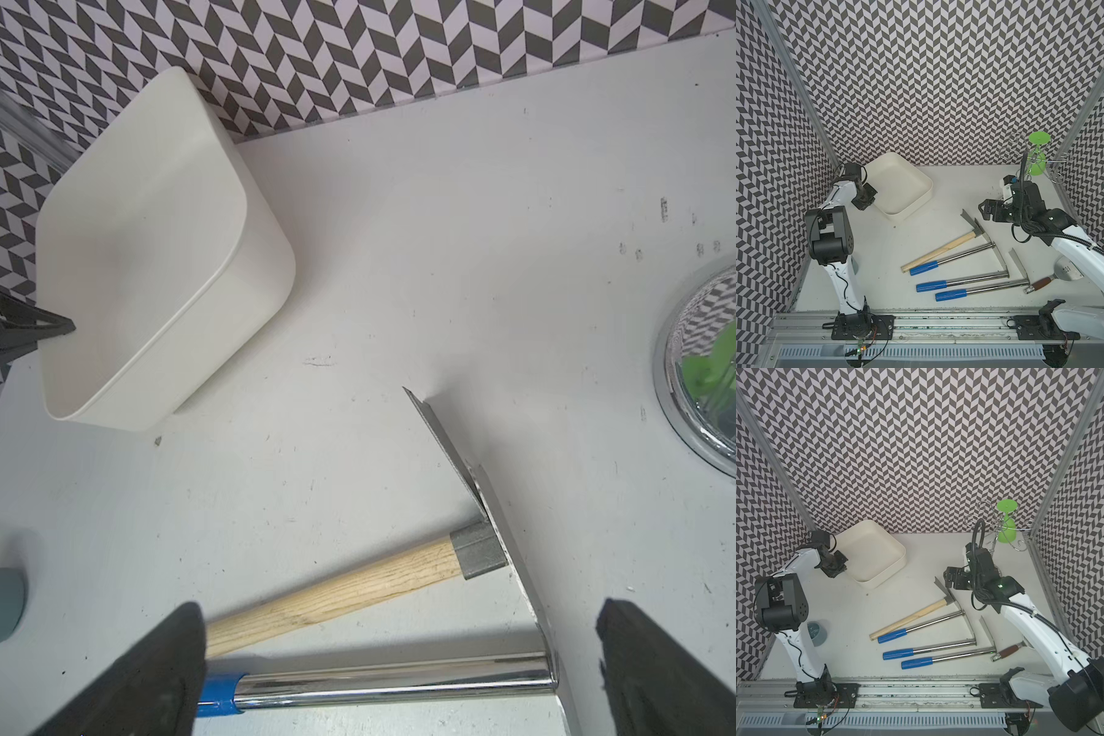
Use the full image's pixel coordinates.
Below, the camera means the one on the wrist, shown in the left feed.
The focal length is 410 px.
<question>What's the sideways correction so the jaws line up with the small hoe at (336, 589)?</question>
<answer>2.6 centimeters to the left, more or less.</answer>
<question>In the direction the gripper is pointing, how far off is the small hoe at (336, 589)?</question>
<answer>Something like 14.7 centimeters.</answer>
